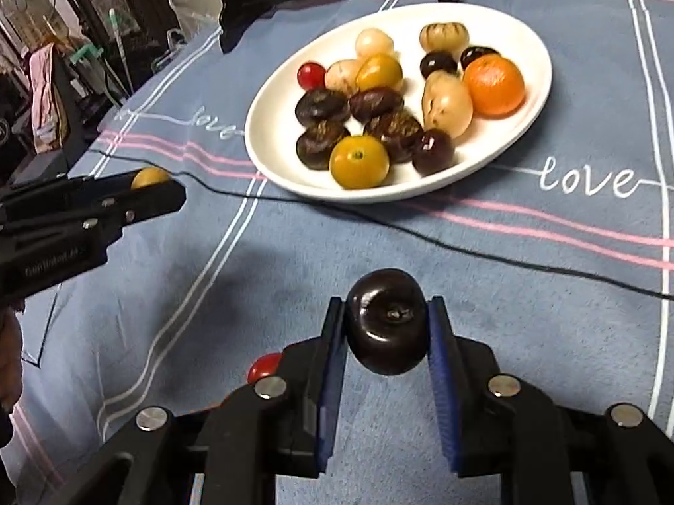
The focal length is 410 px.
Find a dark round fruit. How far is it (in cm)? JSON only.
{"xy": [386, 328], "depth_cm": 11.0}
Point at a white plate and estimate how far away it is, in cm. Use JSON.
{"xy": [527, 119], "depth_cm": 24.5}
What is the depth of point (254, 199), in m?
0.322
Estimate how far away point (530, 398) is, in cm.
7.1
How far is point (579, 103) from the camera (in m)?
0.280
